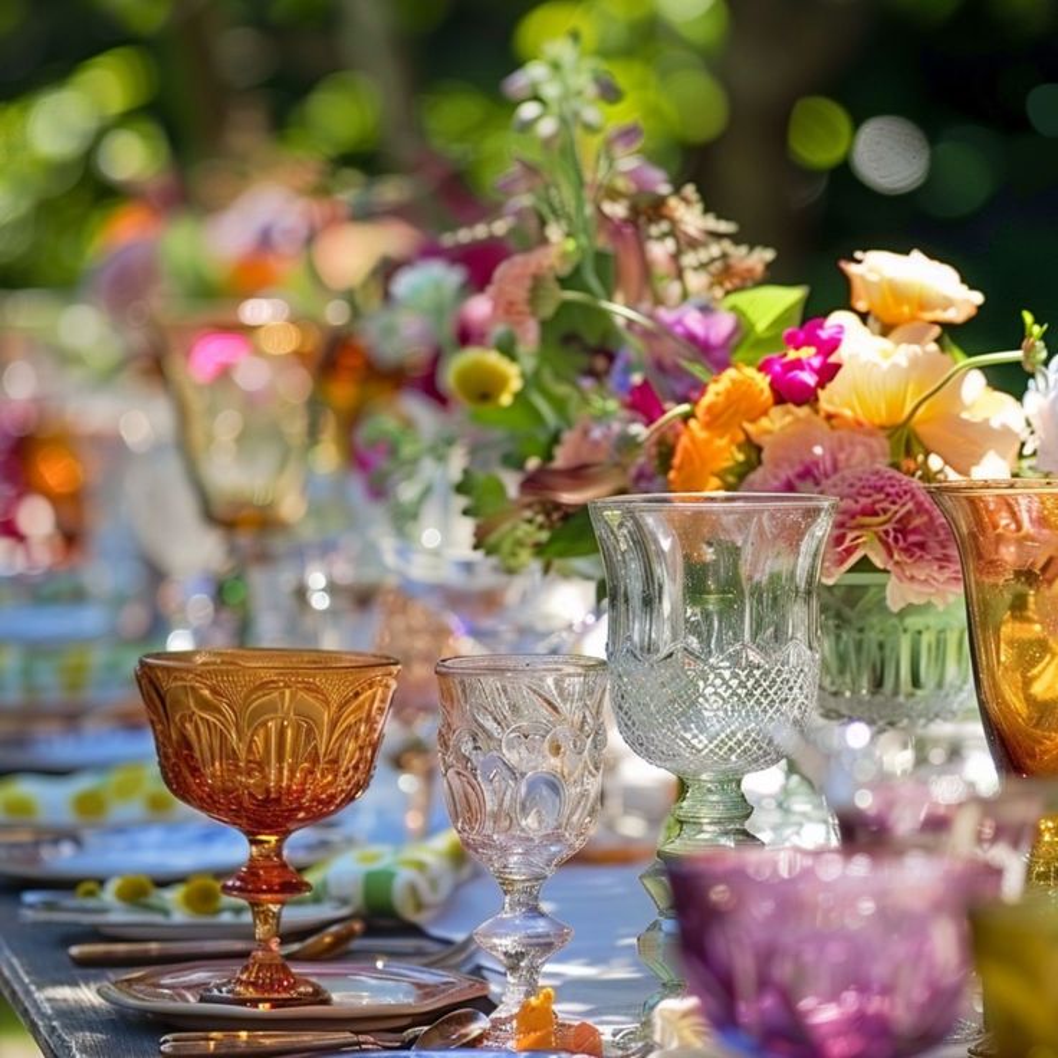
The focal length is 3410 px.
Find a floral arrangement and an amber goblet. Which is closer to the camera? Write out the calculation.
Floral arrangement: pixel (689, 362), depth ≈ 152.4 cm
Amber goblet: pixel (266, 768), depth ≈ 127.0 cm
Depths: 127.0 < 152.4
Closer: amber goblet
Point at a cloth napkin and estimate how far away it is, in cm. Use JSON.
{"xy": [331, 880], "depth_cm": 151.8}
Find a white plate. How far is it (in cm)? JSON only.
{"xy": [338, 978], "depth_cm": 134.2}
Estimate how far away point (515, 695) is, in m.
1.242
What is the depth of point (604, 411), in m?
1.580
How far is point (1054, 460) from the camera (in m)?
1.328
